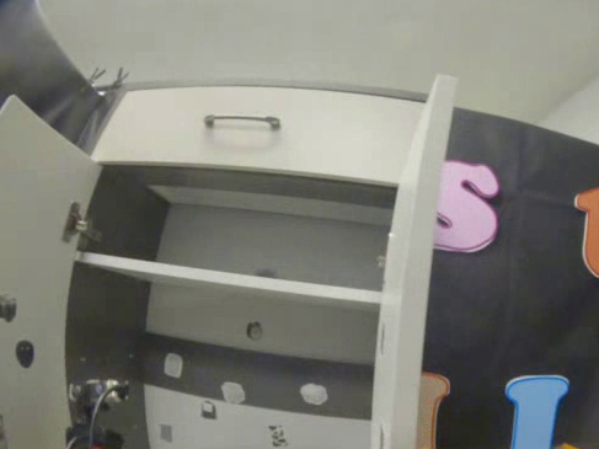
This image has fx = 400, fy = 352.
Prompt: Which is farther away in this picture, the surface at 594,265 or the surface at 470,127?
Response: surface at 470,127

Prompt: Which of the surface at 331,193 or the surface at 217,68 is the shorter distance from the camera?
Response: surface at 331,193

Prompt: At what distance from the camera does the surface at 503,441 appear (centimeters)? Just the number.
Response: 60.0

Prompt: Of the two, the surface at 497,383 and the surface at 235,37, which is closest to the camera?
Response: surface at 497,383

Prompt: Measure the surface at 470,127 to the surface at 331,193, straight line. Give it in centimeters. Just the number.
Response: 48.2

